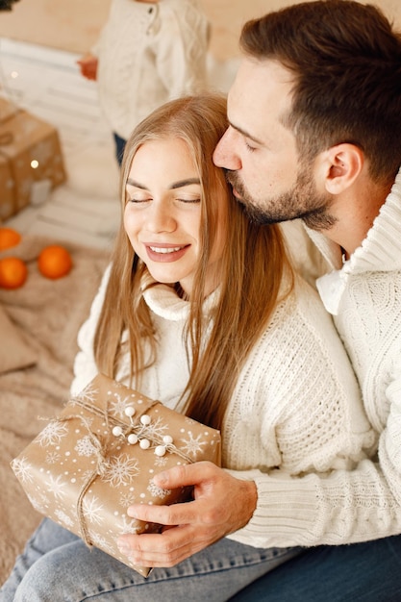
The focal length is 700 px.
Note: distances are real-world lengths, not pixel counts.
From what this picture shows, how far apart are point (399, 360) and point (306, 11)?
535 mm

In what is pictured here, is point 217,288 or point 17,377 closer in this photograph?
point 217,288

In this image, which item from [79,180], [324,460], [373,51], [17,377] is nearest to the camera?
[373,51]

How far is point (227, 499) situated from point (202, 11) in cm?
148

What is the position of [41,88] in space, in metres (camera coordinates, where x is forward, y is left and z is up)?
(3.17, 0.72, 0.96)

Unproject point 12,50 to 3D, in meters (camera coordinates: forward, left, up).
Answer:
(3.46, 0.93, 1.23)

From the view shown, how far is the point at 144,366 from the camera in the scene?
1.31 m

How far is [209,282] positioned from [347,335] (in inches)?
9.8

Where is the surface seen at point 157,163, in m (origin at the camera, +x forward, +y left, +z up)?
(1.08, 0.07, 0.21)

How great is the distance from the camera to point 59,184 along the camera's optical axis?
2.58 m

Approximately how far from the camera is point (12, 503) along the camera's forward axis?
155 centimetres

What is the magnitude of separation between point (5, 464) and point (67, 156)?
57.1 inches

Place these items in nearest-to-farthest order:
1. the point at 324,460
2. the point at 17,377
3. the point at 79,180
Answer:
the point at 324,460
the point at 17,377
the point at 79,180

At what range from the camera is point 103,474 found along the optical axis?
995 millimetres

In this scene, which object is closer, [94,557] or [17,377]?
[94,557]

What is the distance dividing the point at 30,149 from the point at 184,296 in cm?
129

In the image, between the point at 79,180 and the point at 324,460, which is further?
the point at 79,180

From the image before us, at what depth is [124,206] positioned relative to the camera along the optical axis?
118cm

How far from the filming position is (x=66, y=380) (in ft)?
5.96

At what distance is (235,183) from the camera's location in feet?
3.58

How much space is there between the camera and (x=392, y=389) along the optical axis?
1098 mm

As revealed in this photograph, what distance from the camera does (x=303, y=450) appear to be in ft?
3.89

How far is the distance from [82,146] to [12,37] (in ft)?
3.59
